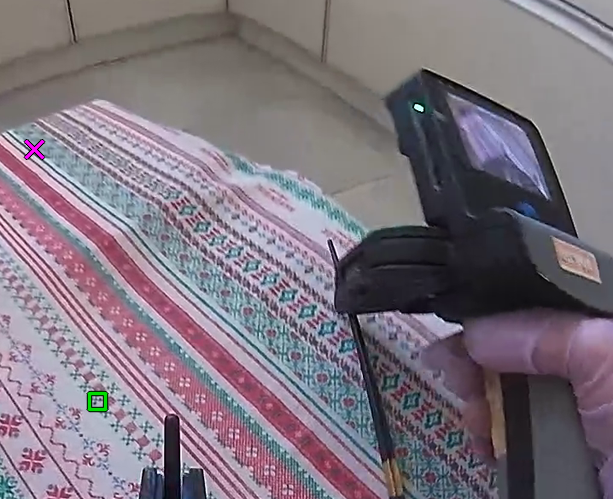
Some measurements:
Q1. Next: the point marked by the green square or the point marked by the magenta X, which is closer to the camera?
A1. The point marked by the green square.

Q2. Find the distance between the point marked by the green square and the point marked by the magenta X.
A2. Around 28.7 cm.

